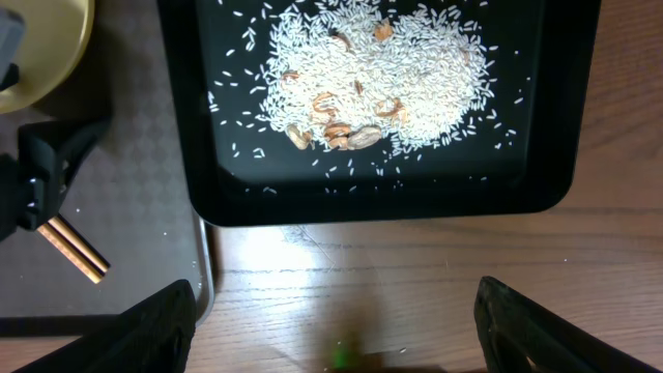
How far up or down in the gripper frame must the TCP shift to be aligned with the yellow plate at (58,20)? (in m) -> It's 0.079 meters up in the gripper's frame.
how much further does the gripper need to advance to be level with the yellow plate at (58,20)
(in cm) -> I'd say 19.3 centimeters.
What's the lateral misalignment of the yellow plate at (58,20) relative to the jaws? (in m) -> 0.195 meters to the left, roughly.
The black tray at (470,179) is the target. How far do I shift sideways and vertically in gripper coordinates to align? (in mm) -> Move the gripper 115 millimeters to the right and 39 millimeters down.
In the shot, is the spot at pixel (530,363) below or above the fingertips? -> In the shot, the spot at pixel (530,363) is below the fingertips.
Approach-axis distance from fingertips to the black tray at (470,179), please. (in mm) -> 181 millimeters.
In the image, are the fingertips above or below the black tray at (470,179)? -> The fingertips appear below the black tray at (470,179) in the image.
